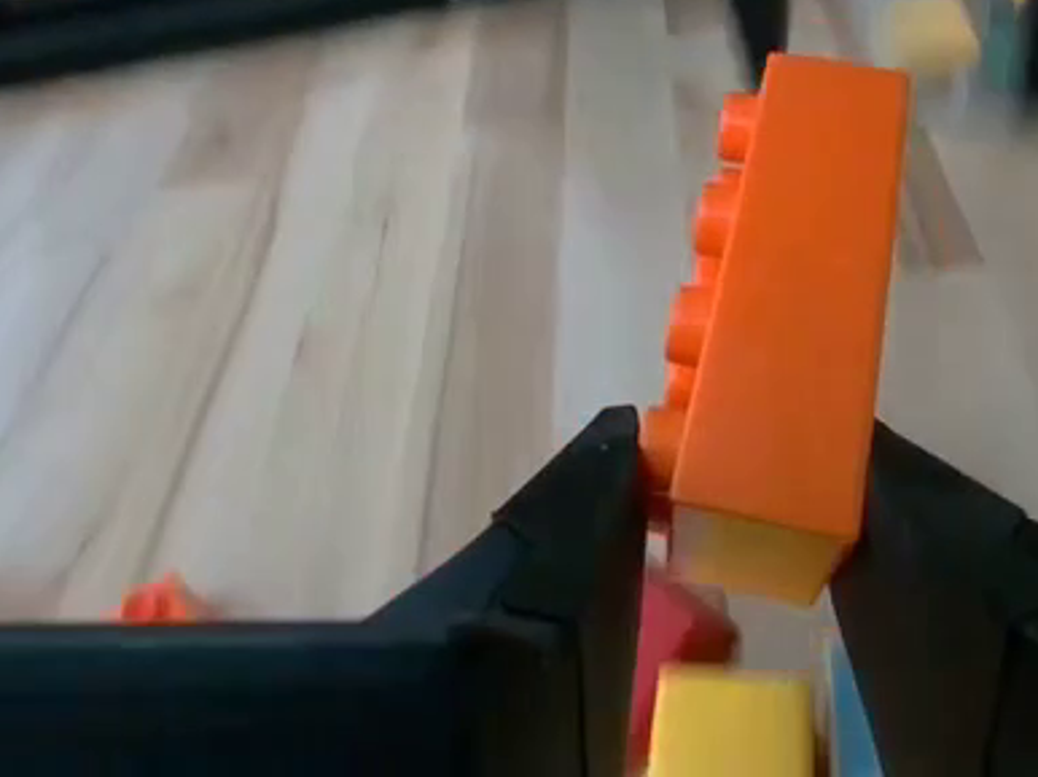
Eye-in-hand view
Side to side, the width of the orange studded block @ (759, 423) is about 0.024 metres.
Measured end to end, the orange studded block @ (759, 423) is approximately 0.068 metres.
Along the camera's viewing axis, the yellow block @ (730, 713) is 0.163 metres out.
